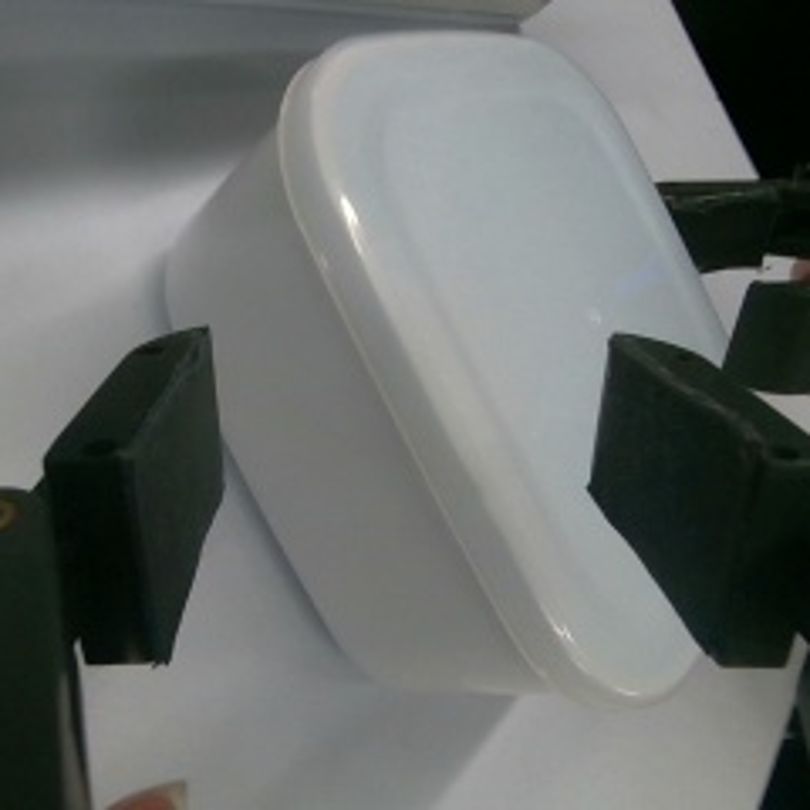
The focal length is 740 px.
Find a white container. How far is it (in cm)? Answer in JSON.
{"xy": [416, 261], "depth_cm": 11.3}
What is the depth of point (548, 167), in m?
0.151
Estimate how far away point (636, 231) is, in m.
0.172
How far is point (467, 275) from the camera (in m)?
0.121
